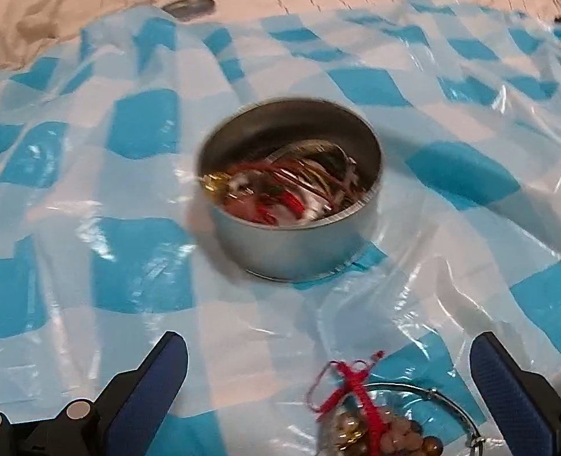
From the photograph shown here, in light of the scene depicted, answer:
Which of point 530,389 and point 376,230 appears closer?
point 530,389

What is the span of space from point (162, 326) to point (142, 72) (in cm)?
22.0

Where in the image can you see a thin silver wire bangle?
(451, 415)

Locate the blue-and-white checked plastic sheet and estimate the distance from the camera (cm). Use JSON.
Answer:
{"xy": [530, 183], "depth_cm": 17.8}

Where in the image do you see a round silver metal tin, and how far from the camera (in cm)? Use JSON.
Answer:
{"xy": [291, 190], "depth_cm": 20.5}

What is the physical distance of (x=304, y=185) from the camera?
205 millimetres

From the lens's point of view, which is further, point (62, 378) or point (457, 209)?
point (457, 209)

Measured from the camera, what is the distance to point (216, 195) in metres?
0.185

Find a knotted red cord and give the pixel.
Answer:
[349, 383]

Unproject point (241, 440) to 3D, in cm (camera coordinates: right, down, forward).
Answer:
(-1.9, 9.1, 13.4)

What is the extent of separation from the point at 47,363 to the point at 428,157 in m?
0.260

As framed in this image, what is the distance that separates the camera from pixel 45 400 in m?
0.145

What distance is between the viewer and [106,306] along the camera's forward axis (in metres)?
0.158

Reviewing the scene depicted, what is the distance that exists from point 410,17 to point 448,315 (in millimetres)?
414

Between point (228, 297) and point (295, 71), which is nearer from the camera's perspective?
point (228, 297)

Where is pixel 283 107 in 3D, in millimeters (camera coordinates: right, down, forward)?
(0, -74, 211)

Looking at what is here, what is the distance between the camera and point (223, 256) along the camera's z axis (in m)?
0.197

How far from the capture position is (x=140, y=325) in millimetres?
161

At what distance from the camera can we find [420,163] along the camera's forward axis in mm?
216

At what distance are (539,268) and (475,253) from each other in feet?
0.157

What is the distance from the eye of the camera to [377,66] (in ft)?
0.940
